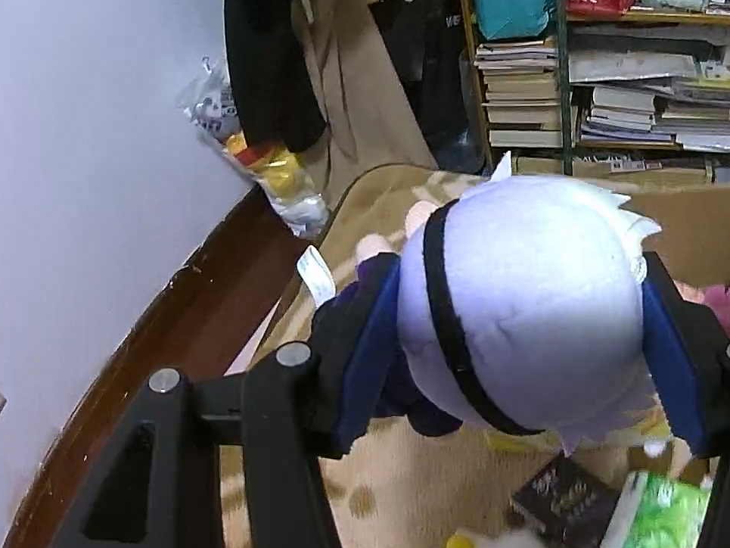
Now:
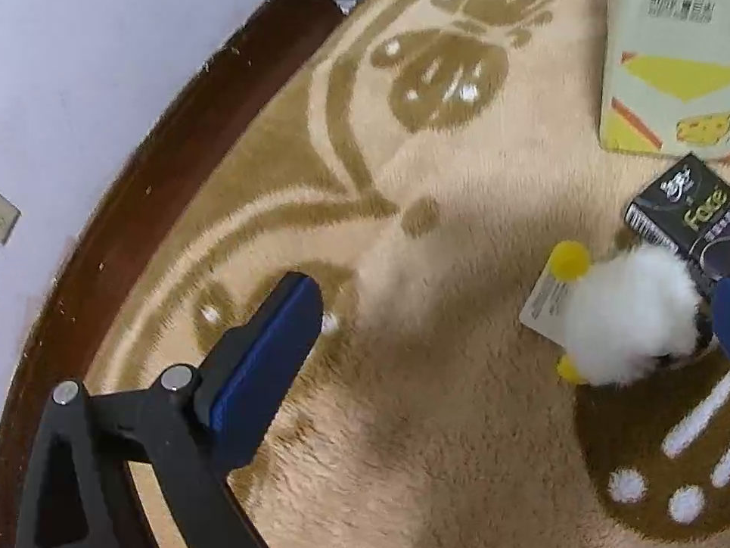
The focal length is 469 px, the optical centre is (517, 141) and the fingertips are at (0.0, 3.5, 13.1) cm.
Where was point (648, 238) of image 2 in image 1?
[525, 522]
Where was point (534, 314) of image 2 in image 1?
out of view
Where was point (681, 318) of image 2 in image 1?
out of view
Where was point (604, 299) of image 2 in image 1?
out of view
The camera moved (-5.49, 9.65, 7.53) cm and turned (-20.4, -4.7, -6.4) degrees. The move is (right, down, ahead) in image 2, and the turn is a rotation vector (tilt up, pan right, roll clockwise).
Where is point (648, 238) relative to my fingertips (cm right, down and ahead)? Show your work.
In image 1: (525, 522)
Lens distortion: too large to triangulate
Estimated depth: about 20.8 cm
Right of the camera: about 6.1 cm
Down from the camera: about 4.5 cm
From the fingertips = (right, down, depth) - fingertips = (6.1, 4.5, 20.8) - (0.0, 3.5, 13.1) = (6.1, 1.0, 7.7) cm
Is that point where the fingertips would close? no
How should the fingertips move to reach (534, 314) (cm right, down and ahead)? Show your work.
In image 1: out of view, so can't triangulate
Estimated depth: about 19.6 cm
Right of the camera: about 0.7 cm
Down from the camera: about 7.6 cm
From the fingertips = (right, down, depth) - fingertips = (0.7, 7.6, 19.6) - (0.0, 3.5, 13.1) = (0.7, 4.1, 6.5) cm
Is that point where the fingertips would close? no
